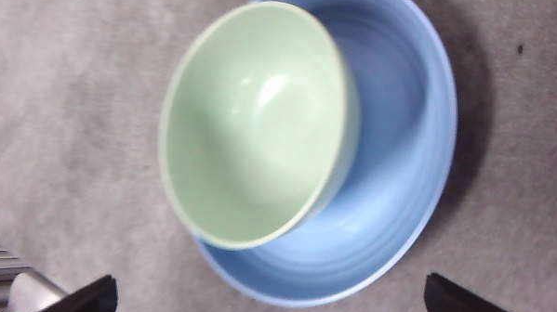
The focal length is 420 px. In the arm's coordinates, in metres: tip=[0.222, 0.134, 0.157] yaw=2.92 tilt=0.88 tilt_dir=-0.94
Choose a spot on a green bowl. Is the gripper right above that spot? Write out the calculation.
Green bowl: pixel (254, 123)
Going straight down, the gripper lands at: (438, 276)
Offset right in the image ~ -0.113 m
Offset up in the image ~ 0.100 m
Image right, in the arm's axes = (cos(yaw), sin(yaw)) = (cos(2.92), sin(2.92)) = (-0.976, 0.220)
Image up, in the arm's axes = (-sin(yaw), cos(yaw)) = (-0.220, -0.976)
Move = offset right * image right + offset up * image up = -0.113 * (-0.976, 0.220) + 0.100 * (-0.220, -0.976) = (0.088, -0.122) m
New position = tip + move = (0.222, 0.134) + (0.088, -0.122) = (0.310, 0.012) m
Length of the move = sqrt(0.088**2 + (-0.122)**2) = 0.150 m
Lined up (within 0.02 m)? 0.150 >= 0.02, so no
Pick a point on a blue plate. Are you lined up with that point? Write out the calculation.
Blue plate: pixel (403, 151)
Going straight down, the gripper lands at: (438, 276)
Offset right in the image ~ -0.012 m
Offset up in the image ~ 0.067 m
Image right, in the arm's axes = (cos(yaw), sin(yaw)) = (cos(2.92), sin(2.92)) = (-0.976, 0.220)
Image up, in the arm's axes = (-sin(yaw), cos(yaw)) = (-0.220, -0.976)
Move = offset right * image right + offset up * image up = -0.012 * (-0.976, 0.220) + 0.067 * (-0.220, -0.976) = (-0.003, -0.068) m
New position = tip + move = (0.222, 0.134) + (-0.003, -0.068) = (0.219, 0.066) m
Length of the move = sqrt((-0.003)**2 + (-0.068)**2) = 0.068 m
Lined up (within 0.02 m)? 0.068 >= 0.02, so no
